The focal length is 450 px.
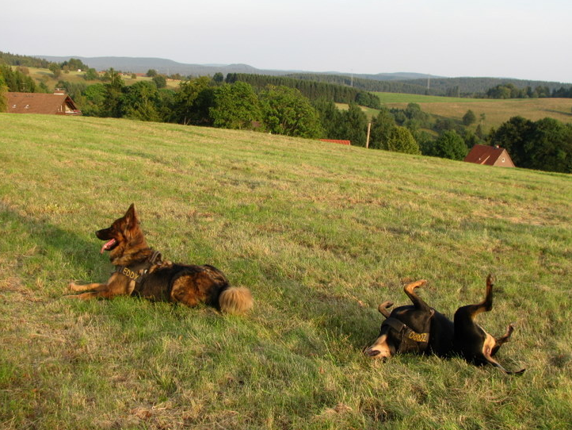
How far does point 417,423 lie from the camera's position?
123 inches

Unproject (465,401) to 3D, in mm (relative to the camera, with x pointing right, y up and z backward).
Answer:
(1351, -1404, -3359)

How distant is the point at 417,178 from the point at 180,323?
1514 centimetres

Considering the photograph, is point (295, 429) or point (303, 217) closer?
point (295, 429)

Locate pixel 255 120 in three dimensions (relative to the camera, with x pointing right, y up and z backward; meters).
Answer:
(-4.35, 13.38, -64.50)

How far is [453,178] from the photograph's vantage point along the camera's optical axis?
772 inches

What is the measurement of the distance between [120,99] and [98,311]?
67424 mm

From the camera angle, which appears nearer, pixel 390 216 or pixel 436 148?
pixel 390 216

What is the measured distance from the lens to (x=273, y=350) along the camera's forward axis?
4.05 m

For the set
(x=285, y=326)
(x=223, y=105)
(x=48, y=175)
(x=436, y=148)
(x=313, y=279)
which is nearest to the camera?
(x=285, y=326)

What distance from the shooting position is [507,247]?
27.4 ft

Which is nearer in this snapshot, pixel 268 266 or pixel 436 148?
pixel 268 266

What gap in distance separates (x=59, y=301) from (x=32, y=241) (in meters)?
2.28

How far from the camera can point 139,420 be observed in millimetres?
3058

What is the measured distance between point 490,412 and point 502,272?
4.11 metres

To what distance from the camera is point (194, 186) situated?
12.2 meters

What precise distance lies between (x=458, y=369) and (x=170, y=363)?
8.05ft

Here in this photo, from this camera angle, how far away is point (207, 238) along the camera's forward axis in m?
7.58

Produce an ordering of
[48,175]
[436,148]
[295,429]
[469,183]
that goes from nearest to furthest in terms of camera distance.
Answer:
[295,429], [48,175], [469,183], [436,148]

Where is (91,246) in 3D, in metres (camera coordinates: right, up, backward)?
(-2.93, -0.47, -6.79)

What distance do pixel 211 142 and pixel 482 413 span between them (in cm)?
2407

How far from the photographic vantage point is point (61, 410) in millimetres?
3056

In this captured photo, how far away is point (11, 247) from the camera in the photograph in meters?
6.43
